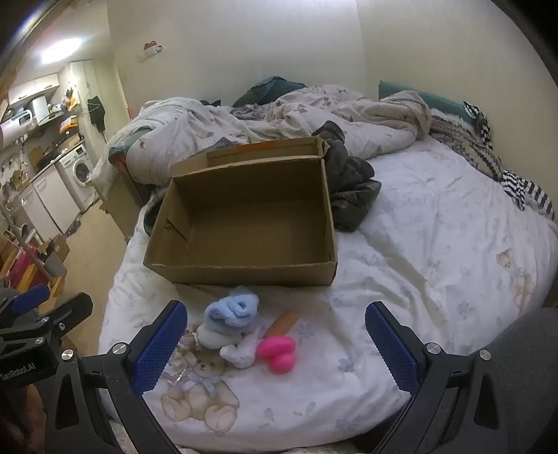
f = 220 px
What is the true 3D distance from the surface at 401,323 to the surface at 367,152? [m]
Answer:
0.525 m.
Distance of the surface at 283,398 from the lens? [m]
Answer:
0.211 m.
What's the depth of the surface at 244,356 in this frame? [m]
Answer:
0.239 m.
